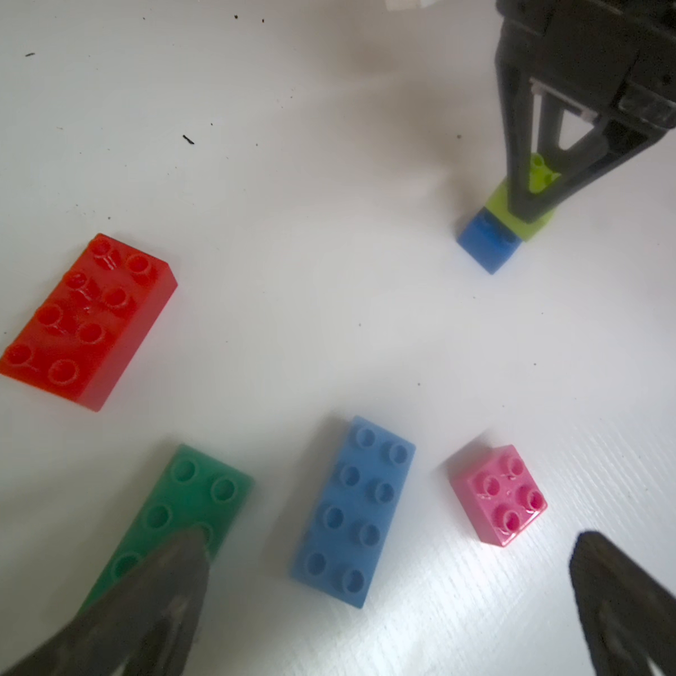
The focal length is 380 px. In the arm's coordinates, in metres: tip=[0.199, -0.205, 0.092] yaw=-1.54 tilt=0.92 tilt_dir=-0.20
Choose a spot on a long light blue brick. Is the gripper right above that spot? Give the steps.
Long light blue brick: pixel (357, 508)
Going straight down, the gripper lands at: (344, 537)
Offset right in the picture ~ 0.004 m
Offset up in the picture ~ 0.010 m
Picture right, in the arm's axes = (cos(yaw), sin(yaw)) = (cos(-1.54), sin(-1.54)) = (0.031, -1.000)
Picture up, in the arm's axes = (-sin(yaw), cos(yaw)) = (1.000, 0.031)
Move = offset right * picture right + offset up * picture up = 0.004 * (0.031, -1.000) + 0.010 * (1.000, 0.031) = (0.010, -0.004) m
New position = tip + move = (0.199, -0.205) + (0.010, -0.004) = (0.209, -0.209) m
Length of the move = sqrt(0.010**2 + (-0.004)**2) = 0.011 m
Lined up (within 0.02 m)? 0.011 < 0.02, so yes
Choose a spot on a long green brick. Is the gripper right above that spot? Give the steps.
Long green brick: pixel (189, 502)
Going straight down, the gripper lands at: (344, 537)
Offset right in the picture ~ -0.059 m
Offset up in the picture ~ 0.013 m
Picture right, in the arm's axes = (cos(yaw), sin(yaw)) = (cos(-1.54), sin(-1.54)) = (0.031, -1.000)
Picture up, in the arm's axes = (-sin(yaw), cos(yaw)) = (1.000, 0.031)
Move = offset right * picture right + offset up * picture up = -0.059 * (0.031, -1.000) + 0.013 * (1.000, 0.031) = (0.011, 0.059) m
New position = tip + move = (0.199, -0.205) + (0.011, 0.059) = (0.210, -0.146) m
Length of the move = sqrt(0.011**2 + 0.059**2) = 0.060 m
Lined up (within 0.02 m)? 0.060 >= 0.02, so no
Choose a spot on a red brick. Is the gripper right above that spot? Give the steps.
Red brick: pixel (84, 319)
Going straight down, the gripper lands at: (344, 537)
Offset right in the picture ~ -0.110 m
Offset up in the picture ~ 0.076 m
Picture right, in the arm's axes = (cos(yaw), sin(yaw)) = (cos(-1.54), sin(-1.54)) = (0.031, -1.000)
Picture up, in the arm's axes = (-sin(yaw), cos(yaw)) = (1.000, 0.031)
Move = offset right * picture right + offset up * picture up = -0.110 * (0.031, -1.000) + 0.076 * (1.000, 0.031) = (0.073, 0.112) m
New position = tip + move = (0.199, -0.205) + (0.073, 0.112) = (0.272, -0.093) m
Length of the move = sqrt(0.073**2 + 0.112**2) = 0.134 m
Lined up (within 0.02 m)? 0.134 >= 0.02, so no
